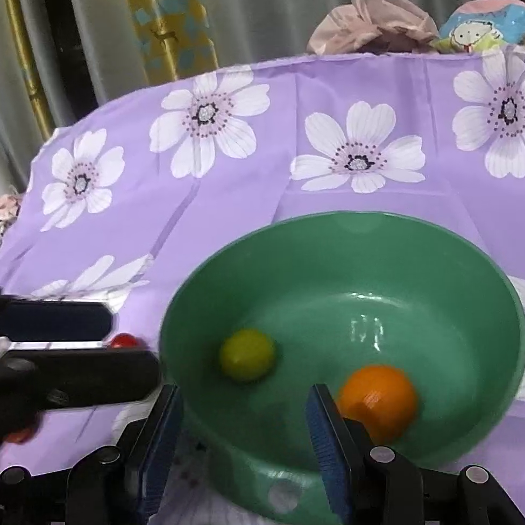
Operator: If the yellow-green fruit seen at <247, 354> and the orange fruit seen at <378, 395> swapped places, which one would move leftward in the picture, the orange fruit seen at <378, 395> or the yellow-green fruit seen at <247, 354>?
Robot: The orange fruit
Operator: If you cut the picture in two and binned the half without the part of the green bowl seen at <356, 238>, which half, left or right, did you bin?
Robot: Left
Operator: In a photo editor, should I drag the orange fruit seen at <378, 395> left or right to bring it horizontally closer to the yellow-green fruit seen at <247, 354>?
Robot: Left
